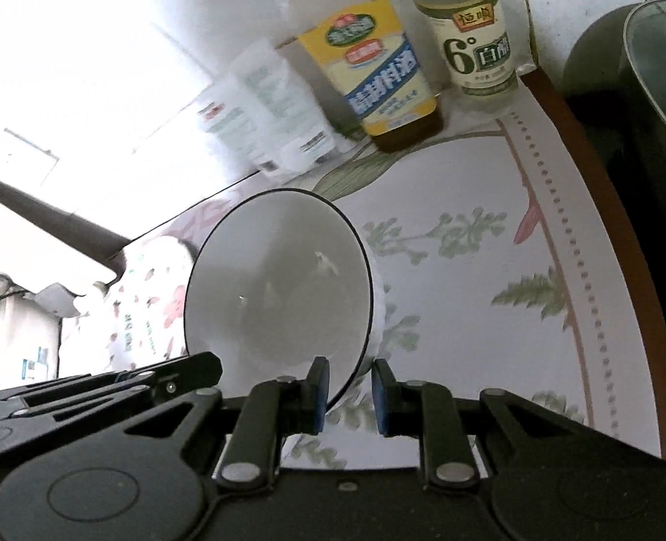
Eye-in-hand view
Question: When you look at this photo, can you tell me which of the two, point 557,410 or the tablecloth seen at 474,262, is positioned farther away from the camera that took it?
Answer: The tablecloth seen at 474,262.

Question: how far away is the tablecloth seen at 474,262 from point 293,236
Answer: Approx. 16.2 cm.

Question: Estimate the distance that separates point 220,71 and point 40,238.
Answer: Approx. 39.8 cm.

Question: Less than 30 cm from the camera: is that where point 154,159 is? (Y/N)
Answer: N.

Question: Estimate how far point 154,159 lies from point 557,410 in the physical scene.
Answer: Approx. 49.6 cm.

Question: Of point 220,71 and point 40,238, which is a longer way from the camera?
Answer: Point 40,238.

